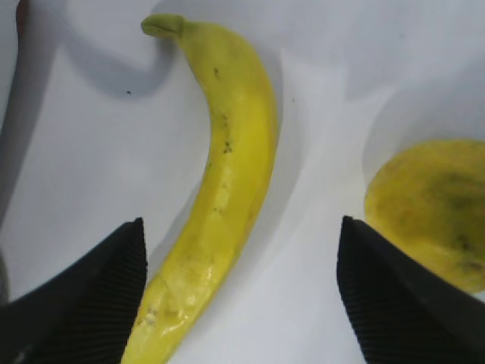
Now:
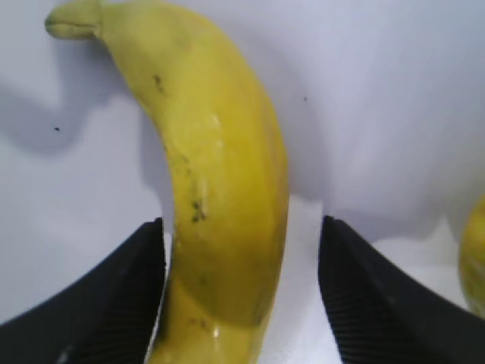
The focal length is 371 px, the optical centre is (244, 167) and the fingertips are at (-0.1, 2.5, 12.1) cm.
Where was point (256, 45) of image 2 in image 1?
[270, 58]
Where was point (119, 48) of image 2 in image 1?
[191, 48]
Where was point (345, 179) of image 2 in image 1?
[313, 156]
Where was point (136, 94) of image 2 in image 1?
[199, 77]
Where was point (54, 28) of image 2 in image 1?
[147, 28]
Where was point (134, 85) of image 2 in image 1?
[200, 71]
